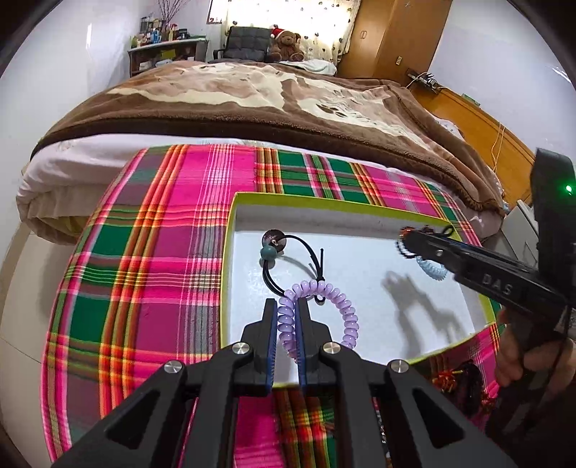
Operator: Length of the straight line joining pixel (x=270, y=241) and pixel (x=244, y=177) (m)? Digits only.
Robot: 0.107
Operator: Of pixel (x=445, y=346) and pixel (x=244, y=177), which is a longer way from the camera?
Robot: pixel (x=244, y=177)
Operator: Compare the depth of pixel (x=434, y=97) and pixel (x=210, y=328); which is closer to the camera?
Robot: pixel (x=210, y=328)
